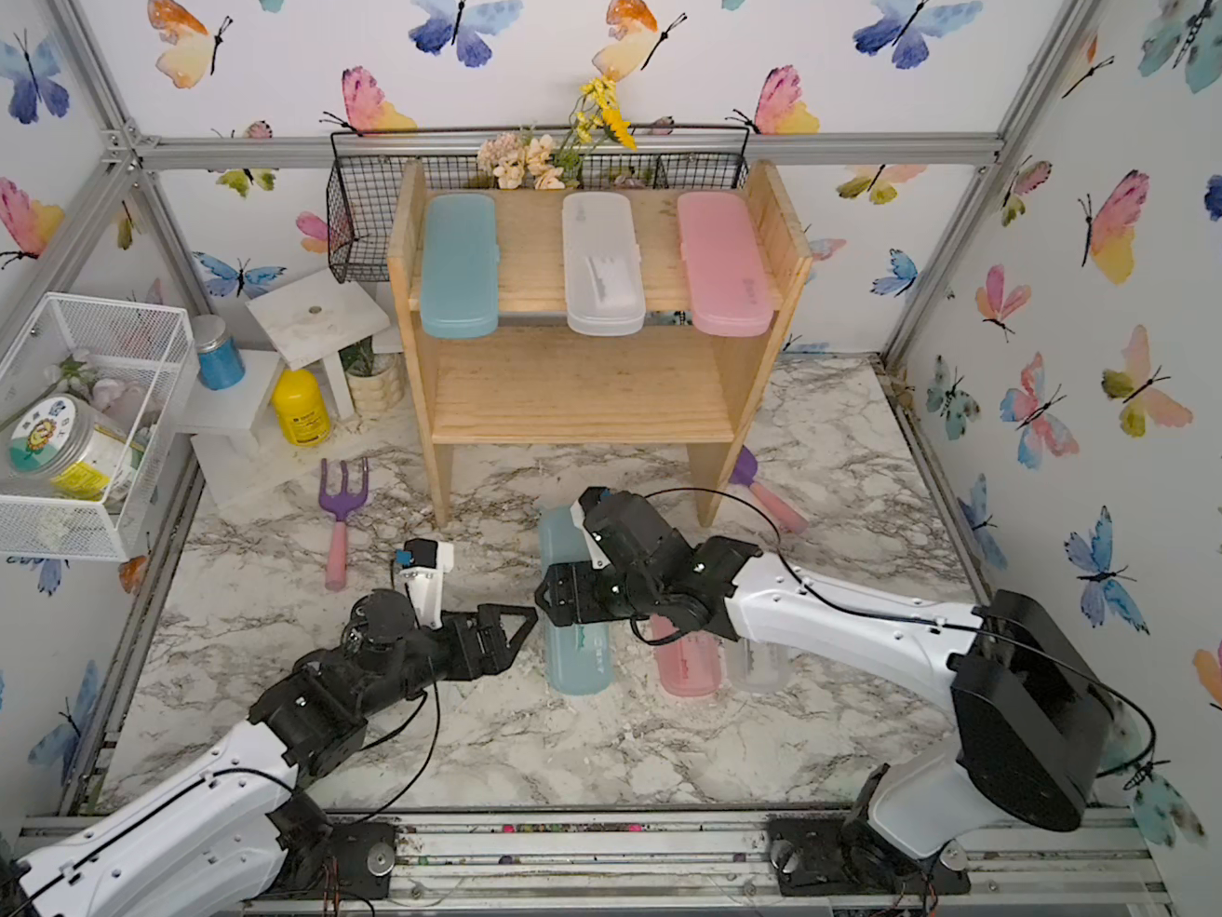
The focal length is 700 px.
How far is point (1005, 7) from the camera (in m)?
0.840
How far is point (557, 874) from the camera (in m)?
0.746
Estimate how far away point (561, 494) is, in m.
1.058
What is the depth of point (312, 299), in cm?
100.3
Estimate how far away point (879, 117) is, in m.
0.956
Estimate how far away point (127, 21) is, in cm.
85.2
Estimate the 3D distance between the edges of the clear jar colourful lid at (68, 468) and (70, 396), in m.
0.070
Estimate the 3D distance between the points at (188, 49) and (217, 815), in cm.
85.9
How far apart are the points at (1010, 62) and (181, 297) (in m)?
1.212
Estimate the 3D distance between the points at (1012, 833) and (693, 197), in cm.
79.1
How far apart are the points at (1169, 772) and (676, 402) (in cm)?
64.9
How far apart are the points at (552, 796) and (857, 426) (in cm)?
74.6
